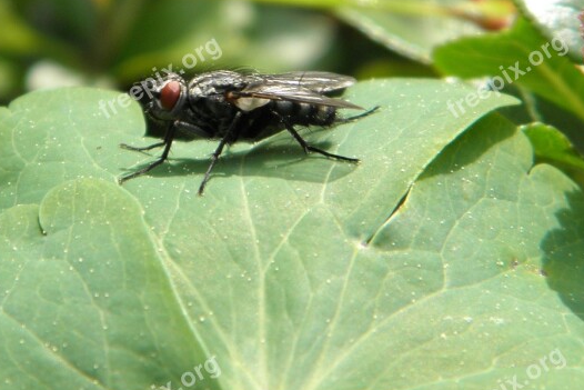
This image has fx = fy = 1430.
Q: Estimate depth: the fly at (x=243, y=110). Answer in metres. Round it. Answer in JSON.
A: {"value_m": 0.08}
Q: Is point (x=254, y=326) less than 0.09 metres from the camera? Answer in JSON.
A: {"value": true}
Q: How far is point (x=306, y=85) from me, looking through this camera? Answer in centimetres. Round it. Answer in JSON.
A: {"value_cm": 8}
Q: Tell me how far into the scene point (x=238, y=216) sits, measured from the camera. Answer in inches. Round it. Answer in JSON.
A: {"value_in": 3}
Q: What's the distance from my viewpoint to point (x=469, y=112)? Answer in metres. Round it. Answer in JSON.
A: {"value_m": 0.07}
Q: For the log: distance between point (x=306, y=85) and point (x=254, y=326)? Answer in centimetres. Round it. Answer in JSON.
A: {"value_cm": 2}
